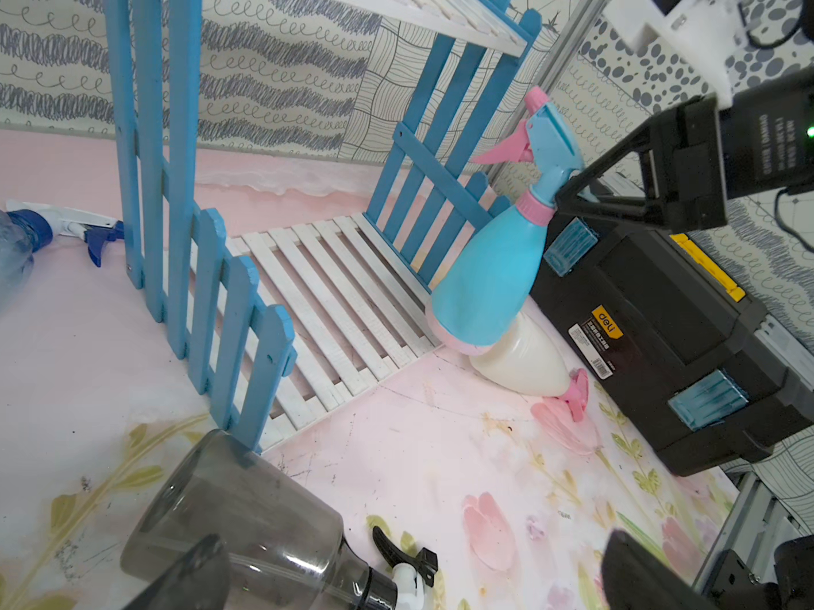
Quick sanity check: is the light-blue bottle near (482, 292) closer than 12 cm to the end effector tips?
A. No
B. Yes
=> A.
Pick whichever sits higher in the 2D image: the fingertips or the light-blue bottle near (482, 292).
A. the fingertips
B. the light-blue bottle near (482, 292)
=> B.
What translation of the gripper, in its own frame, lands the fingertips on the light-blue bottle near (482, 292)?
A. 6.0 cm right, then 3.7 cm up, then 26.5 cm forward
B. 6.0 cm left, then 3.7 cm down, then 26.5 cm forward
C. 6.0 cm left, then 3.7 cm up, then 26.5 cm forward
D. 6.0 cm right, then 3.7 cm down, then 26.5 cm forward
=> D.
